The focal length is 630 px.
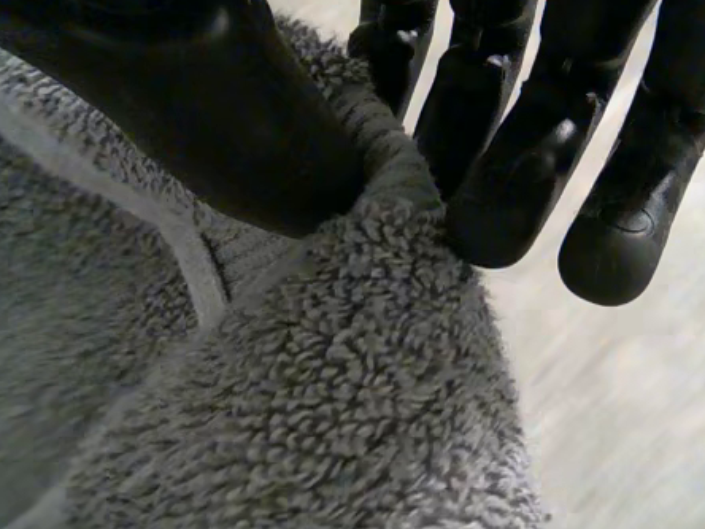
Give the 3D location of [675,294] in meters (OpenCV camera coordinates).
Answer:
(0.336, 0.031, 0.623)

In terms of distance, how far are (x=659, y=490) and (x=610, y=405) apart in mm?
87

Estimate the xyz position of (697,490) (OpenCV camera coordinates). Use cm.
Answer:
(31.9, 20.8, 53.8)

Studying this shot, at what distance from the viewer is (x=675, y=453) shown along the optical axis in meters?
0.55

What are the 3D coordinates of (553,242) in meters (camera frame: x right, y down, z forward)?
(0.212, -0.024, 0.648)

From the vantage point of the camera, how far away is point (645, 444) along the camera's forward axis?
55.6 centimetres

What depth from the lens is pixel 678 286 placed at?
626 millimetres

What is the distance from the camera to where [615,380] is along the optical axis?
583mm

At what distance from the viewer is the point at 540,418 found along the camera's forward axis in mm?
567

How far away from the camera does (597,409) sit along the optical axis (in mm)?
571

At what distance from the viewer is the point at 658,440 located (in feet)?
1.83

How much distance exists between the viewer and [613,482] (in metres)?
0.54

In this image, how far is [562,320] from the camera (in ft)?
2.00
